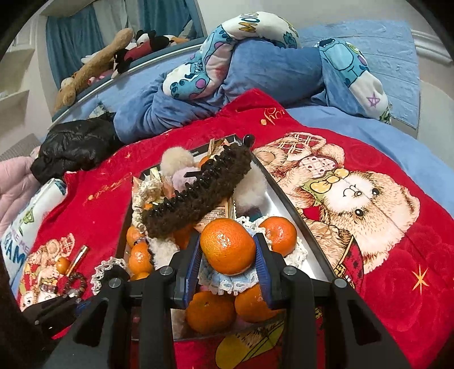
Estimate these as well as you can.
In this photo, of the tangerine at (x=227, y=245) and the tray at (x=287, y=199), the more distant one is the tray.
The tangerine at (x=227, y=245) is roughly 3.0 centimetres across.
